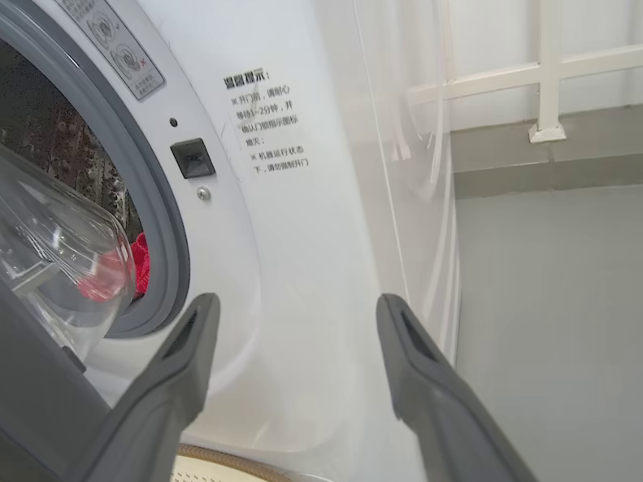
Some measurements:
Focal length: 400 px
Relative to the camera, the washer at pixel <287, 233> sits at a depth of nine inches.
Pixel <594, 140> has a depth from the camera of thirty-nine inches.
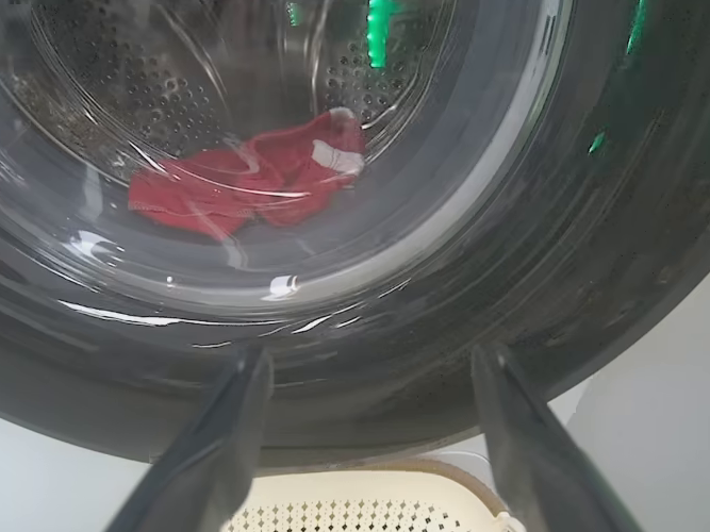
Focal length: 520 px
Relative to the camera, pixel <303, 497> sits at a depth of seventeen inches.
Pixel <300, 498> has a depth from the camera of seventeen inches.
